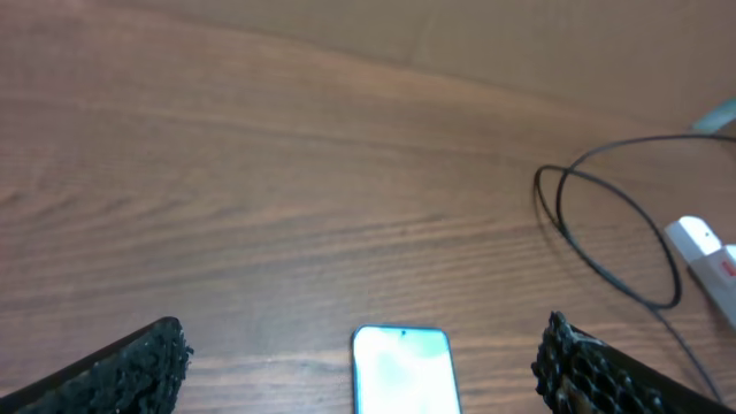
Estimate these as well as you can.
**From the wrist camera view, is the phone on the gripper's left side? Reply YES or NO.**
NO.

**Work out whether, in its camera frame, the gripper shifts up or down to point straight at the phone. Use a full sentence.**
To point straight at the phone, the robot's hand shifts in its camera picture down.

**Along the approach vector, what's the offset from the TCP to the phone? Use a full sentence.**
Along the tool axis, the phone sits beyond the tool tip by 12 centimeters.

